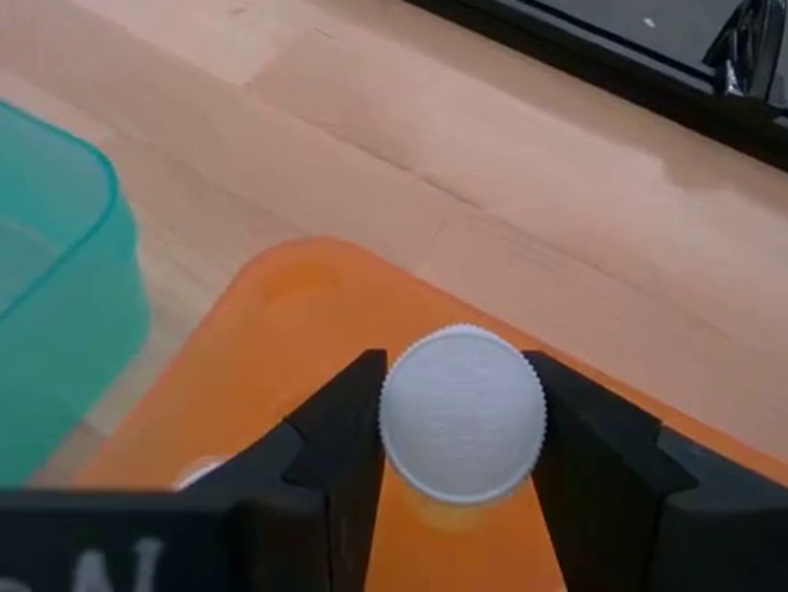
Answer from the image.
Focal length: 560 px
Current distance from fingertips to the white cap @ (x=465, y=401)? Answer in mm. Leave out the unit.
27
